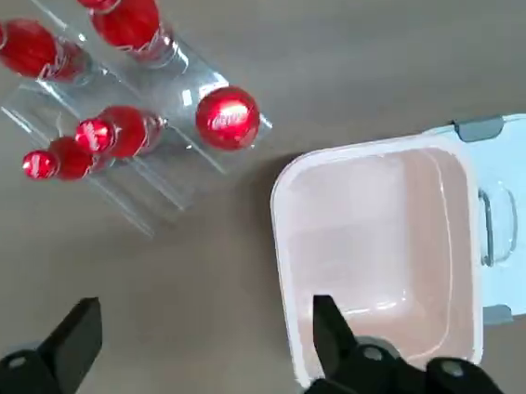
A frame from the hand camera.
Question: Distance the end effector must still advance to come level with the red Coca-Cola bottle near (22, 45)?
Answer: approximately 167mm

Question: With depth held fixed, what translation aligns the gripper with the red Coca-Cola bottle near (22, 45)?
Answer: left by 169mm / up by 145mm

